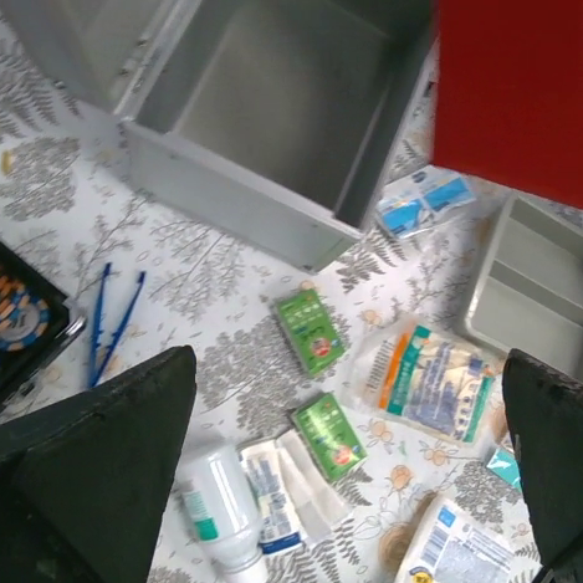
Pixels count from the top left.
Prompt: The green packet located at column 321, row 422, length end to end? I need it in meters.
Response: Probably 0.059 meters.

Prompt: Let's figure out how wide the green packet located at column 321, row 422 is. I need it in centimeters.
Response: roughly 3.6 centimeters

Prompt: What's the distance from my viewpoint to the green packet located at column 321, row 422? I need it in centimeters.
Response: Somewhere near 41.5 centimeters.

